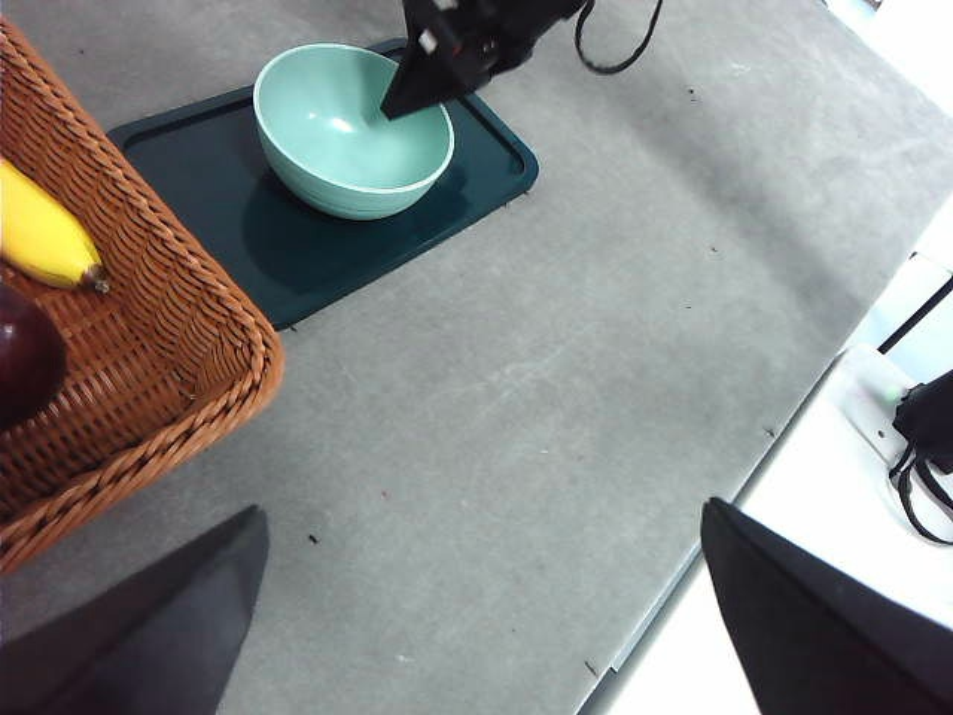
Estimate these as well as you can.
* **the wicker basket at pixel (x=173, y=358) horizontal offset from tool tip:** 16.1 centimetres to the left
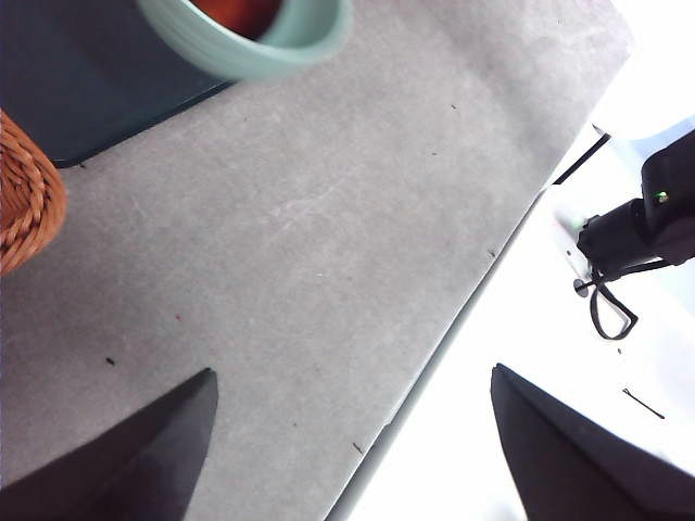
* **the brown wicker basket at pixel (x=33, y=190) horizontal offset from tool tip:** 14.9 centimetres to the left
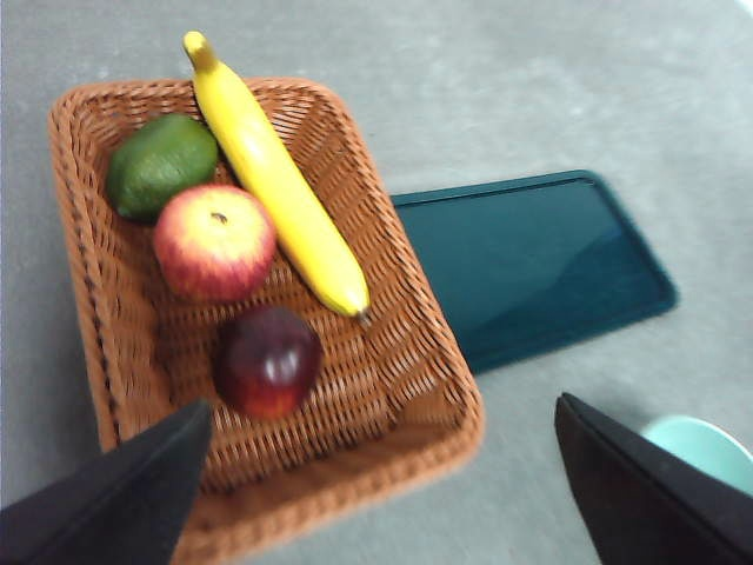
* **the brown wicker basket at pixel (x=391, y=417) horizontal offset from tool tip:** 0.3 centimetres to the right
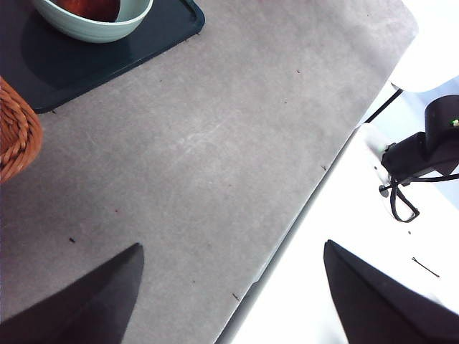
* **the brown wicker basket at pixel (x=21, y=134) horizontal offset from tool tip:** 14.8 centimetres to the left
